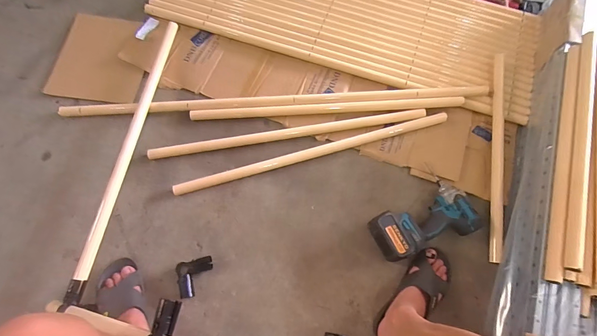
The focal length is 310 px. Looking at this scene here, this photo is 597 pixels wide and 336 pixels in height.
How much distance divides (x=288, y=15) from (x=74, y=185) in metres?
0.78

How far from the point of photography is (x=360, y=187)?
2.754 feet

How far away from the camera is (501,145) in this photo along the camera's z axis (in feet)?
2.73

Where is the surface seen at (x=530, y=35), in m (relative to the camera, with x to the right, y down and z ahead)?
(0.722, -0.412, 0.975)

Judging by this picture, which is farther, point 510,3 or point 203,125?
point 510,3

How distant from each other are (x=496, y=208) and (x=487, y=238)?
82 mm

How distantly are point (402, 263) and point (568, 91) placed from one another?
0.56 meters

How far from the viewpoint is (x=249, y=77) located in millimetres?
950

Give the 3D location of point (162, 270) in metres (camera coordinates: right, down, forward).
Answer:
(-0.326, 0.245, 0.751)

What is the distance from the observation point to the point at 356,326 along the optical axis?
0.73 meters

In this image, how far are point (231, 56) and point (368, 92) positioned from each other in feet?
1.42

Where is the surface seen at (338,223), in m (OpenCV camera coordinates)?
(0.101, 0.141, 0.804)

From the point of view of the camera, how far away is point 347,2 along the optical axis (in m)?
0.99

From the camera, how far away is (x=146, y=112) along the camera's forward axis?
0.85 m

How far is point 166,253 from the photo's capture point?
2.515 feet

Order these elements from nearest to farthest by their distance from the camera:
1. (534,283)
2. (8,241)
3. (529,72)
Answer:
(534,283)
(8,241)
(529,72)

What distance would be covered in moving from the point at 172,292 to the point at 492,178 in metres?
0.85

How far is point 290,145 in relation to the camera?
0.87m

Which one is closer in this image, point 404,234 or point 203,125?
point 404,234

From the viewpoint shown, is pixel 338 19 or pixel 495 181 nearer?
pixel 495 181

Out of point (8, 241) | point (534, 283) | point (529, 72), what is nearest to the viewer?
point (534, 283)

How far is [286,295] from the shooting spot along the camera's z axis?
2.447ft

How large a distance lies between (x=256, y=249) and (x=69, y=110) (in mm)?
635
